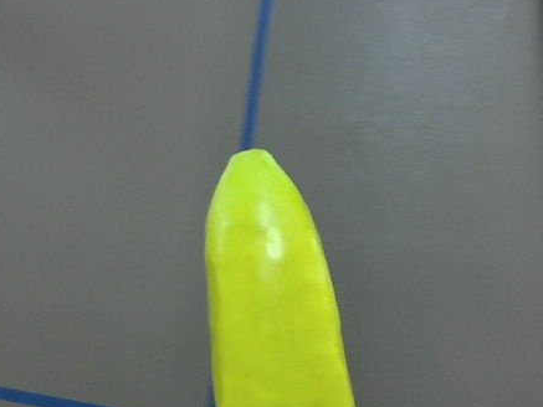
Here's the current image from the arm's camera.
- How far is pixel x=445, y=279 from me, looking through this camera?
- About 44.8 cm.
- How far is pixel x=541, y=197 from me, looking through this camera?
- About 45.6 cm.
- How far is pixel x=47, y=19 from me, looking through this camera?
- About 53.5 cm.
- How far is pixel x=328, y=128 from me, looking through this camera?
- About 48.5 cm.
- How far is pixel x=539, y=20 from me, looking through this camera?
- About 49.0 cm.
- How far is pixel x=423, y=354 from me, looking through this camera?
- About 43.7 cm.
